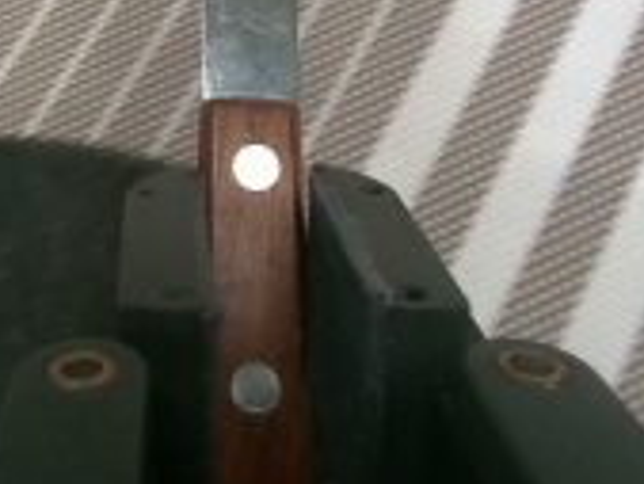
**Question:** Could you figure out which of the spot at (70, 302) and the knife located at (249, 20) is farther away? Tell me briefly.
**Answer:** The spot at (70, 302), by depth.

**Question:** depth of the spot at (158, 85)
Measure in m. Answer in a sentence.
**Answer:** The spot at (158, 85) sits about 0.166 m away.

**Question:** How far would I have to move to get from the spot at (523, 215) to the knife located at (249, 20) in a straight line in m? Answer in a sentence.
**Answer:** I'd say 0.086 m.

